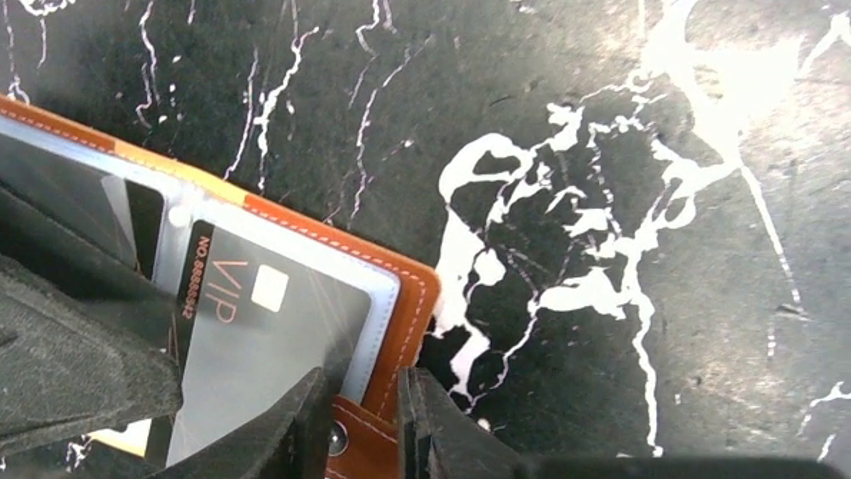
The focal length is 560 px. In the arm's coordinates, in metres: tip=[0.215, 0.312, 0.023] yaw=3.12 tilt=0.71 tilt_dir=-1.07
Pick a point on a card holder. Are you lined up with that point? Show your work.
Card holder: pixel (366, 466)
Spot straight below the gripper: (366, 375)
Gap right in the picture ≈ 0.002 m
Gap up in the picture ≈ -0.026 m
Picture right, in the arm's axes = (cos(yaw), sin(yaw)) = (cos(3.12), sin(3.12)) = (-1.000, 0.022)
Picture up, in the arm's axes = (-sin(yaw), cos(yaw)) = (-0.022, -1.000)
Move = gap right * picture right + gap up * picture up = 0.002 * (-1.000, 0.022) + (-0.026) * (-0.022, -1.000) = (-0.001, 0.026) m
Goal = tip + move = (0.215, 0.312) + (-0.001, 0.026) = (0.214, 0.338) m
Length of the move = sqrt((-0.001)^2 + 0.026^2) = 0.026 m
Lined up (within 0.02 m)? 0.026 >= 0.02, so no
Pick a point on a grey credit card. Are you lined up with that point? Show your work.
Grey credit card: pixel (261, 319)
Spot straight below the gripper: (366, 375)
Gap right in the picture ≈ -0.030 m
Gap up in the picture ≈ 0.013 m
Picture right, in the arm's axes = (cos(yaw), sin(yaw)) = (cos(3.12), sin(3.12)) = (-1.000, 0.022)
Picture up, in the arm's axes = (-sin(yaw), cos(yaw)) = (-0.022, -1.000)
Move = gap right * picture right + gap up * picture up = -0.030 * (-1.000, 0.022) + 0.013 * (-0.022, -1.000) = (0.030, -0.014) m
Goal = tip + move = (0.215, 0.312) + (0.030, -0.014) = (0.245, 0.298) m
Length of the move = sqrt(0.030^2 + (-0.014)^2) = 0.033 m
Lined up (within 0.02 m)? 0.033 >= 0.02, so no
